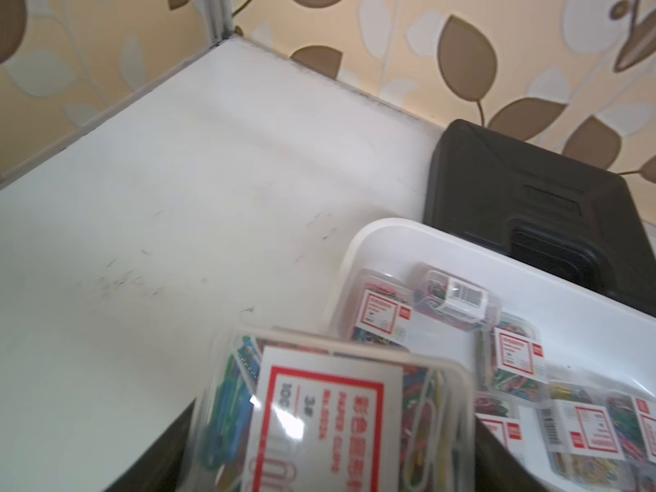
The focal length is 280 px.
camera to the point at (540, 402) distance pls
23.1 cm
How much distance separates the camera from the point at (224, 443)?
6.1 cm
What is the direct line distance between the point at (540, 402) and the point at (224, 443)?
27.6 cm
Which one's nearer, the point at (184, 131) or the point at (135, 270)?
the point at (135, 270)
